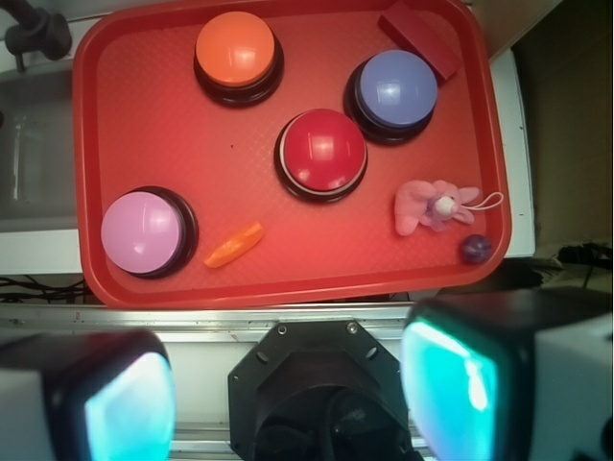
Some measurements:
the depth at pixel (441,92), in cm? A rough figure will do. 31 centimetres
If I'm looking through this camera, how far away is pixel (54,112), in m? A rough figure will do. 0.30 metres
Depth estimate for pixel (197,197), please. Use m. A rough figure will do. 0.30 metres
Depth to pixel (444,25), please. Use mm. 316 millimetres
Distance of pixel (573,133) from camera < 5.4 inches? nope
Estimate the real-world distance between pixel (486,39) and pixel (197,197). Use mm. 337 millimetres
